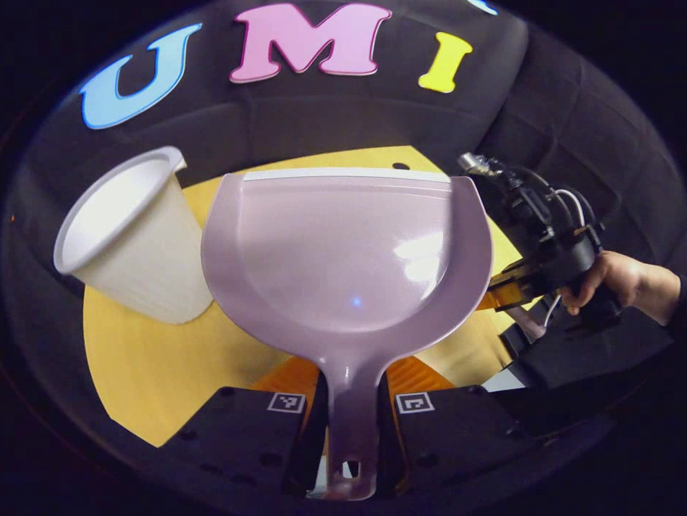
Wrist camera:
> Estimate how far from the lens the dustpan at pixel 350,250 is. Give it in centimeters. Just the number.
15.3
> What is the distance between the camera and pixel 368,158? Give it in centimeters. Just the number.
54.1
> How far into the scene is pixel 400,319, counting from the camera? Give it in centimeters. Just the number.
14.1
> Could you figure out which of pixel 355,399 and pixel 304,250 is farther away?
pixel 304,250
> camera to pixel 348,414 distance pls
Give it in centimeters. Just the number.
8.7
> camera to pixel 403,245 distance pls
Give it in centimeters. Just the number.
15.4
